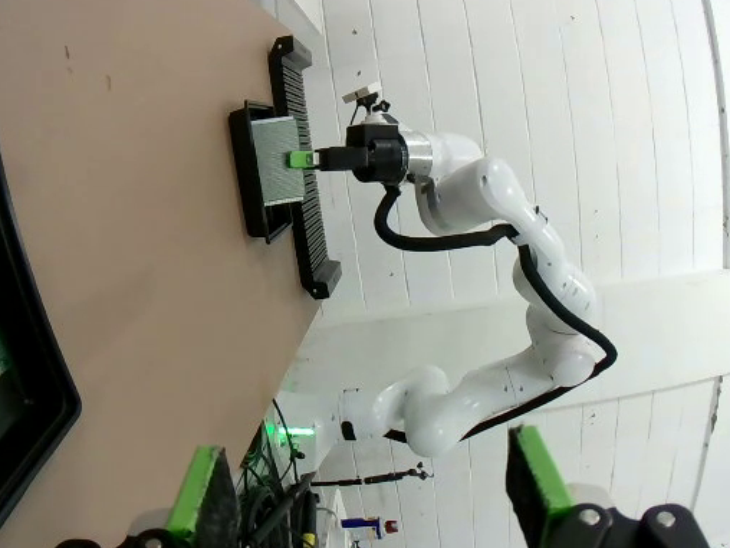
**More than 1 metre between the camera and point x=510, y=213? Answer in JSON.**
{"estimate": false}

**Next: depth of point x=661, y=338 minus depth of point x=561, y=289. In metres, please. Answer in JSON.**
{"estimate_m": 1.25}

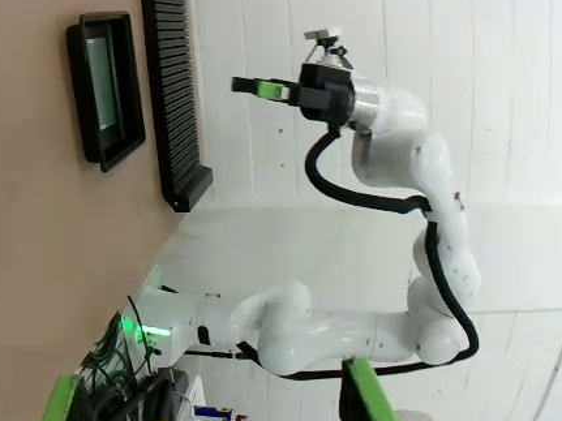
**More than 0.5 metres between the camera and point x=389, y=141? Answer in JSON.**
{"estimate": true}

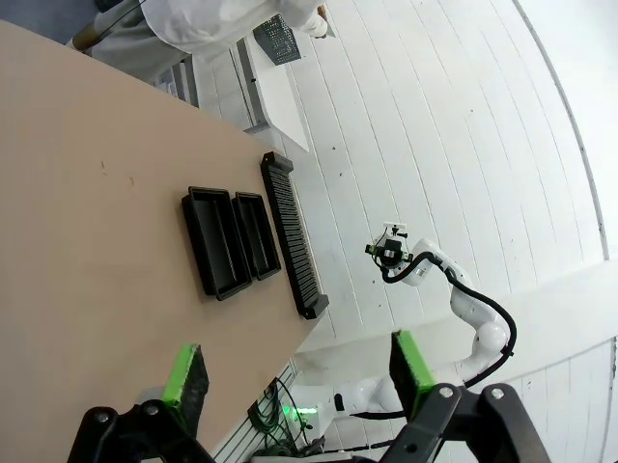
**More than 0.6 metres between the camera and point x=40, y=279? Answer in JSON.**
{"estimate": false}

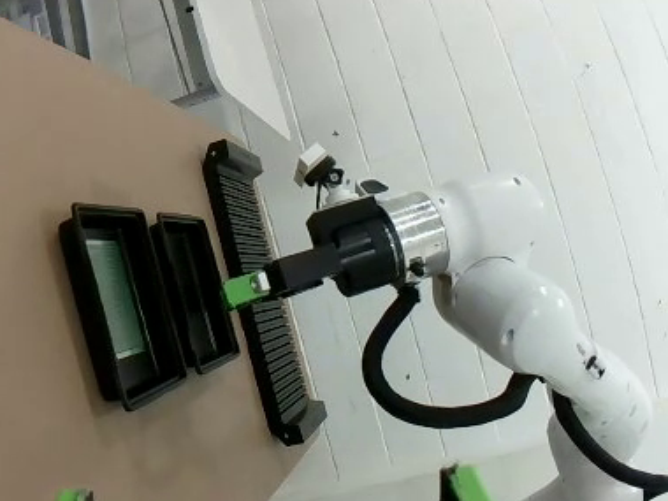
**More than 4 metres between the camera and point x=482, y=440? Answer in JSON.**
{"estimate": false}

